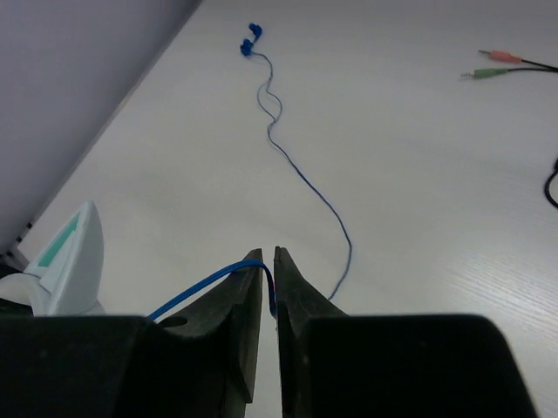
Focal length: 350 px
- Guess how far pixel (136,277) is from the lens. Report lengths in inches. No need to be exact.
- 18 inches.
- Guess how far pixel (207,255) is from the lens. Report lengths in inches. No need to be exact.
- 17 inches.
- Guess how far the blue plug at (250,44) is from the lens. Report lengths in inches. No need to be exact.
- 23 inches.
- Guess how far pixel (408,134) is from the lens. Report lengths in inches. No need to be exact.
- 16 inches.
- Guess how far pixel (46,171) is from the lens. Report lengths in inches. No need to be exact.
- 26 inches.
- Guess how far pixel (318,158) is from the lens. Report lengths in inches. No need to be exact.
- 17 inches.
